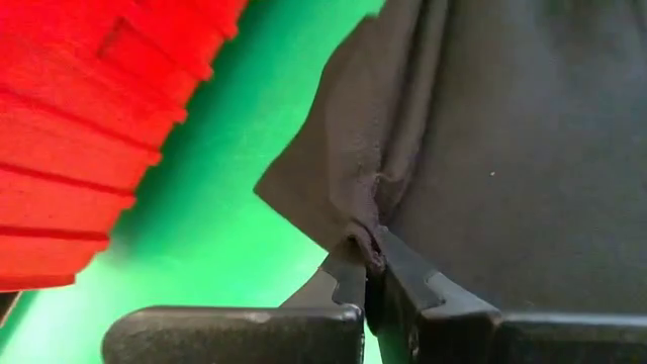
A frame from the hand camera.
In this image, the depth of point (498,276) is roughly 15.5 centimetres.
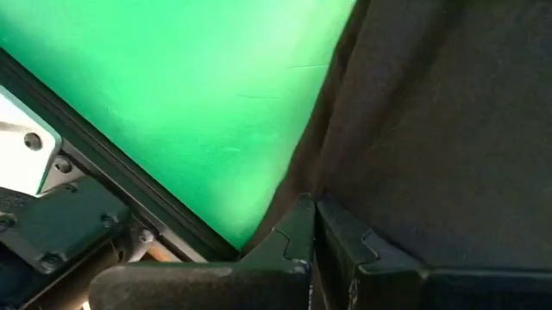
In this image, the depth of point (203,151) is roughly 13.7 centimetres.
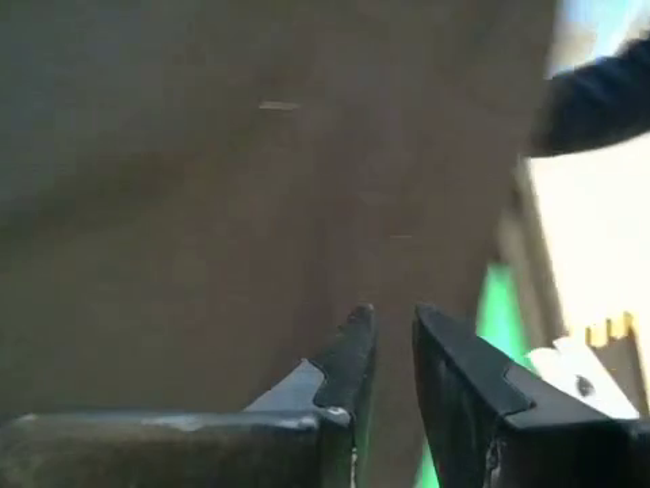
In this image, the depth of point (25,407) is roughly 14.0 centimetres.
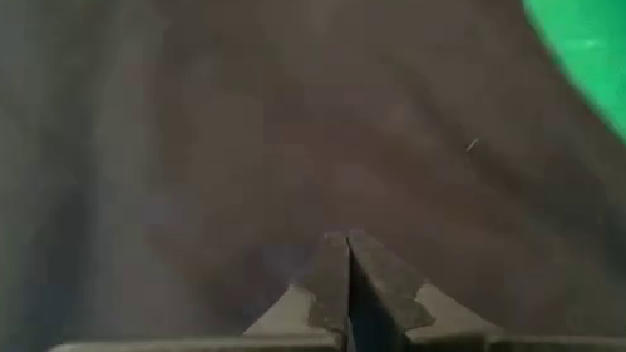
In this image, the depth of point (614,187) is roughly 16.3 centimetres.
